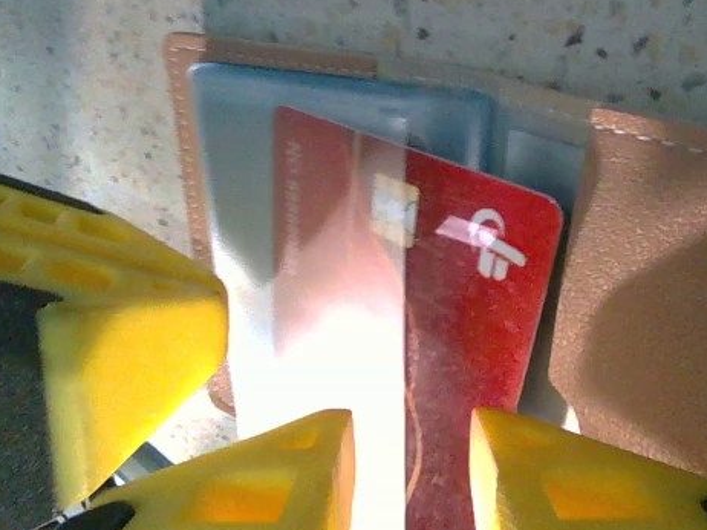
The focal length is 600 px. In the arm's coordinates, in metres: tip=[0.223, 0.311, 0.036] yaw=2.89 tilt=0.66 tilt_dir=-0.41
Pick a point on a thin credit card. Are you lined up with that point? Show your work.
Thin credit card: pixel (412, 256)
Spot straight below the gripper: (455, 398)
Offset right in the image: about -0.008 m
Offset up in the image: about 0.025 m
Image right, in the arm's axes = (cos(yaw), sin(yaw)) = (cos(2.89), sin(2.89)) = (-0.969, 0.249)
Image up, in the arm's axes = (-sin(yaw), cos(yaw)) = (-0.249, -0.969)
Move = offset right * image right + offset up * image up = -0.008 * (-0.969, 0.249) + 0.025 * (-0.249, -0.969) = (0.002, -0.026) m
New position = tip + move = (0.223, 0.311) + (0.002, -0.026) = (0.225, 0.285) m
Length of the move = sqrt(0.002^2 + (-0.026)^2) = 0.026 m
Lined up (within 0.02 m)? 0.026 >= 0.02, so no
